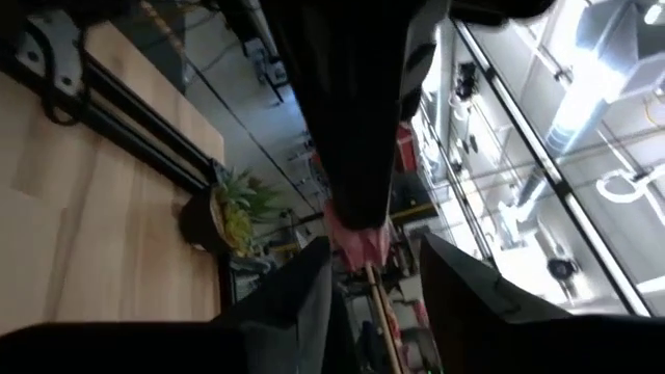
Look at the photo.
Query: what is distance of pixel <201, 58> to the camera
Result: 2.80 meters.
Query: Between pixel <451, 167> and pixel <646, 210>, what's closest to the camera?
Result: Pixel <646, 210>.
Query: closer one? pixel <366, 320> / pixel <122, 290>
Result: Pixel <122, 290>.
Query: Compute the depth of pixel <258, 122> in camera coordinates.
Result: 3.76 meters.
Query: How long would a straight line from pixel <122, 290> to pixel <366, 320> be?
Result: 3.47 meters.
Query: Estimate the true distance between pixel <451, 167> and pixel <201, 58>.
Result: 3.37 meters.
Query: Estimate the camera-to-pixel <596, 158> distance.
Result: 3.16 meters.
